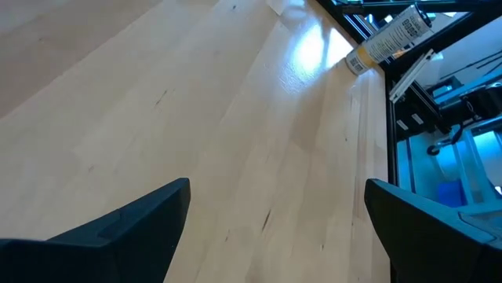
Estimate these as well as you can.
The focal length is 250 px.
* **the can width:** 55mm
